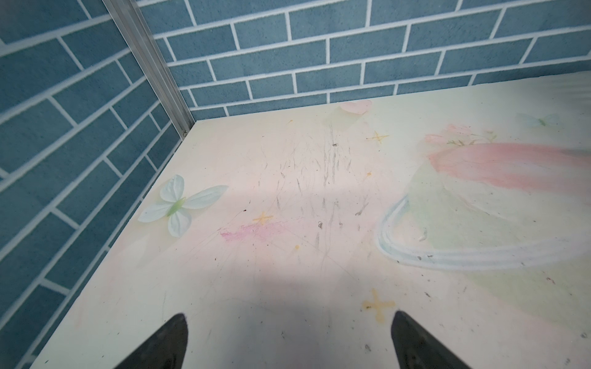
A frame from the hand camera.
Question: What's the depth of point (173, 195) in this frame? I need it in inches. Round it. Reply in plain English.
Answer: The depth of point (173, 195) is 11 inches.

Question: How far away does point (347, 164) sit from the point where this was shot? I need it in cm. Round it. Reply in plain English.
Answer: Measured from the camera, point (347, 164) is 26 centimeters away.

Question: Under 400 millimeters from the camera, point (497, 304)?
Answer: Yes.

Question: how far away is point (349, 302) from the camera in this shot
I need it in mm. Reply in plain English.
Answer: Measured from the camera, point (349, 302) is 163 millimeters away.

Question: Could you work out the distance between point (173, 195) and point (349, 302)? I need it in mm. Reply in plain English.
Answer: The distance of point (173, 195) from point (349, 302) is about 251 millimeters.

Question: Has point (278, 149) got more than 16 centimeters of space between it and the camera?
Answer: Yes.

